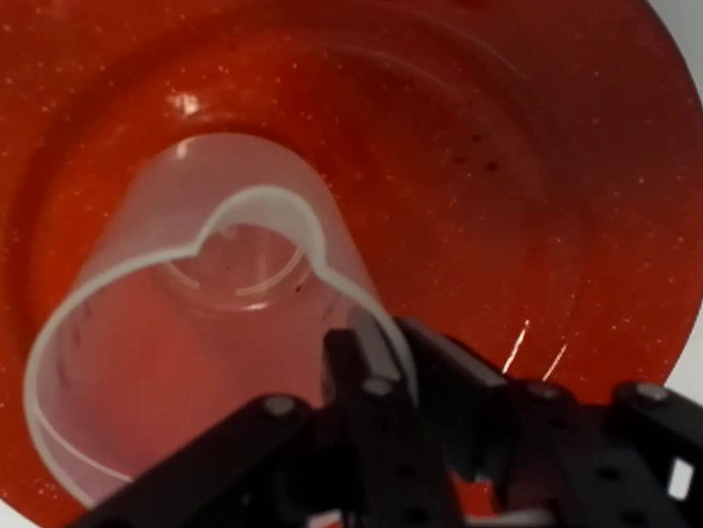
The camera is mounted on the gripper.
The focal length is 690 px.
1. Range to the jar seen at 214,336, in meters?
~0.228 m
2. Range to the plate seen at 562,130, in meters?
~0.214 m
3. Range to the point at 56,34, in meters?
~0.175 m
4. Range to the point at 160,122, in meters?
~0.206 m
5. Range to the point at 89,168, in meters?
~0.208 m
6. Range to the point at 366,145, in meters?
~0.220 m
